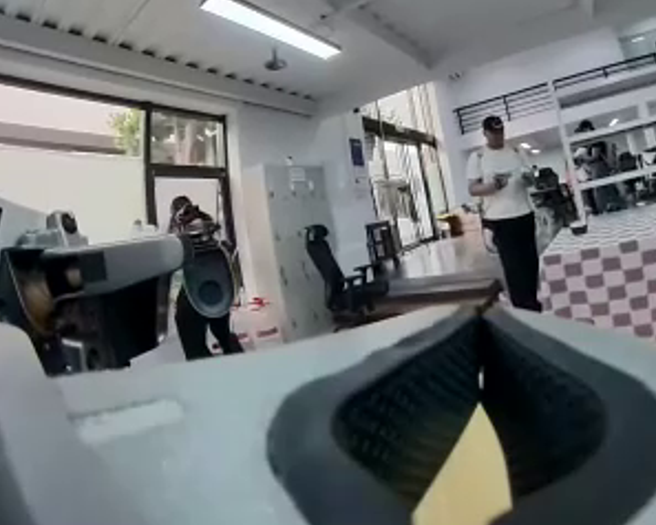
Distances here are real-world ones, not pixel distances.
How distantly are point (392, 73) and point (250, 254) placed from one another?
9.294ft

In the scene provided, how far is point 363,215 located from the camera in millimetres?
5398

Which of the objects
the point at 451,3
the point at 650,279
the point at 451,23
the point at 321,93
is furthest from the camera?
the point at 321,93

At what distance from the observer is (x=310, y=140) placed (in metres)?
4.93

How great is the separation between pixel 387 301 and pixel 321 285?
90.7 cm

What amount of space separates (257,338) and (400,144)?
375.0 cm

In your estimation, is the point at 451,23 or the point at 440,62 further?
the point at 440,62

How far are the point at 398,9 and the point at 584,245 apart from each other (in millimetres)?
2646

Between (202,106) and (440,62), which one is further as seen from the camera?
(202,106)

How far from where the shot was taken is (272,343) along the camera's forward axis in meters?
3.88

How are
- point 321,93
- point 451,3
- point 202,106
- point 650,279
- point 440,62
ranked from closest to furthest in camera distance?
point 650,279 → point 451,3 → point 440,62 → point 202,106 → point 321,93

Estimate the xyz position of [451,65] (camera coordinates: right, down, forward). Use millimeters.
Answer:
(1343, -2323, 3323)

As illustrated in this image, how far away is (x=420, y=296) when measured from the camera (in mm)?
3647

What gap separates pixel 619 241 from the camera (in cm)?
111.4

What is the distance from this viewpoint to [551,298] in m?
1.36

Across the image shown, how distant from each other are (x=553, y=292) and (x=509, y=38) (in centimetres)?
312.7

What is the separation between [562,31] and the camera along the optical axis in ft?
7.58

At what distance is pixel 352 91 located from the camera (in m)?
4.31

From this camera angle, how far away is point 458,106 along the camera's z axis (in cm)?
551.6

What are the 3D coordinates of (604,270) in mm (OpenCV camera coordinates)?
(1166, 122, 1170)

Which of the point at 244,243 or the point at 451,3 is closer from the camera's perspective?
the point at 451,3

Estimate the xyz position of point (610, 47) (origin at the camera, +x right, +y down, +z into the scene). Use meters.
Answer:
(5.112, -3.868, 3.788)

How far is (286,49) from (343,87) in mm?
1392
